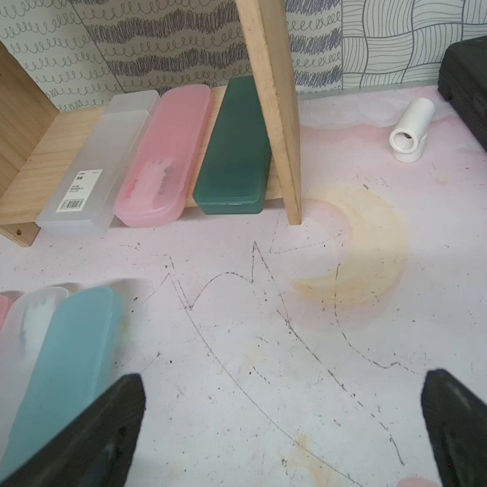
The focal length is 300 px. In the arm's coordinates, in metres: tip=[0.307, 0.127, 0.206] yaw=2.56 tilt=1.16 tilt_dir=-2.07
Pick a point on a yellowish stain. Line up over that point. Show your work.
Yellowish stain: pixel (368, 271)
Going straight down, the gripper lands at: (320, 445)
Error right in the image: about 0.062 m
Error up in the image: about 0.140 m
Image right, in the arm's axes = (cos(yaw), sin(yaw)) = (cos(2.56), sin(2.56)) = (-0.836, 0.549)
Image up, in the arm's axes = (-sin(yaw), cos(yaw)) = (-0.549, -0.836)
Move = error right * image right + error up * image up = 0.062 * (-0.836, 0.549) + 0.140 * (-0.549, -0.836) = (-0.129, -0.083) m
Goal = tip + move = (0.307, 0.127) + (-0.129, -0.083) = (0.178, 0.044) m
Distance to move = sqrt((-0.129)^2 + (-0.083)^2) = 0.153 m
Already lined up (within 0.02 m)? 0.153 >= 0.02, so no
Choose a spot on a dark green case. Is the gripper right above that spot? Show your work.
Dark green case: pixel (235, 166)
Going straight down, the gripper lands at: (320, 445)
Error right in the image: about -0.067 m
Error up in the image: about 0.215 m
Image right, in the arm's axes = (cos(yaw), sin(yaw)) = (cos(2.56), sin(2.56)) = (-0.836, 0.549)
Image up, in the arm's axes = (-sin(yaw), cos(yaw)) = (-0.549, -0.836)
Move = error right * image right + error up * image up = -0.067 * (-0.836, 0.549) + 0.215 * (-0.549, -0.836) = (-0.062, -0.217) m
Goal = tip + move = (0.307, 0.127) + (-0.062, -0.217) = (0.245, -0.090) m
Distance to move = sqrt((-0.062)^2 + (-0.217)^2) = 0.226 m
Lined up (within 0.02 m)? 0.226 >= 0.02, so no
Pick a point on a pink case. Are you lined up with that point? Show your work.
Pink case: pixel (155, 188)
Going straight down, the gripper lands at: (320, 445)
Error right in the image: about -0.156 m
Error up in the image: about 0.203 m
Image right, in the arm's axes = (cos(yaw), sin(yaw)) = (cos(2.56), sin(2.56)) = (-0.836, 0.549)
Image up, in the arm's axes = (-sin(yaw), cos(yaw)) = (-0.549, -0.836)
Move = error right * image right + error up * image up = -0.156 * (-0.836, 0.549) + 0.203 * (-0.549, -0.836) = (0.019, -0.255) m
Goal = tip + move = (0.307, 0.127) + (0.019, -0.255) = (0.326, -0.128) m
Distance to move = sqrt(0.019^2 + (-0.255)^2) = 0.256 m
Lined up (within 0.02 m)? 0.256 >= 0.02, so no
